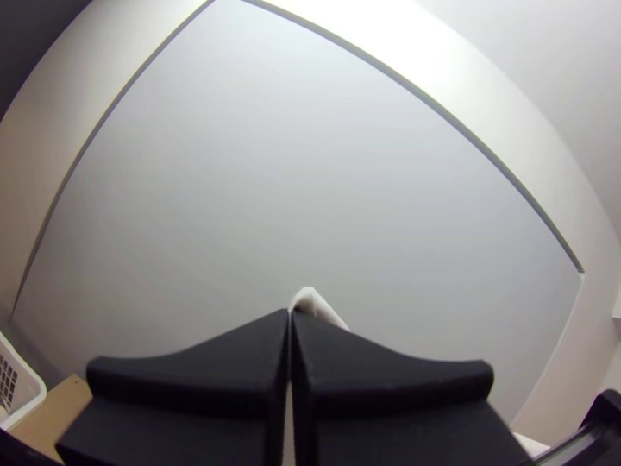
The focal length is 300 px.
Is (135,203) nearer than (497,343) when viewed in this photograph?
Yes

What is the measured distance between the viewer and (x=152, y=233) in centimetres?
70.3

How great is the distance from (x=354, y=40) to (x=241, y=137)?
493 millimetres

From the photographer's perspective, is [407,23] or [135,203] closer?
[135,203]

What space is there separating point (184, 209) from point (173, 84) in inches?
15.20

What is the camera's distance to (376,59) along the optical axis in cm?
80.7

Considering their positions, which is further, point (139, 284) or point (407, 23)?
point (407, 23)

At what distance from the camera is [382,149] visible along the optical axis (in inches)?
31.06

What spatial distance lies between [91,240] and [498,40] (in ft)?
5.467

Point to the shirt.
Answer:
(317, 306)

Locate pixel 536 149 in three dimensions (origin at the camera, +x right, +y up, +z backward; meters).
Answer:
(0.891, 0.325, -0.880)

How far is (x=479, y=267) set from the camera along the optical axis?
0.813 m

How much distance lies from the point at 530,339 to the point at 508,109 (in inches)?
33.78

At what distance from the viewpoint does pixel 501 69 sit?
0.883m

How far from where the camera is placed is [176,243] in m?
0.711

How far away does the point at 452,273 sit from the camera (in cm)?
79.9

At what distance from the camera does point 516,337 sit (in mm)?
829

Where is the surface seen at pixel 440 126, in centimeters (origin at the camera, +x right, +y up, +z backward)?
(40.6, 32.8, -82.0)
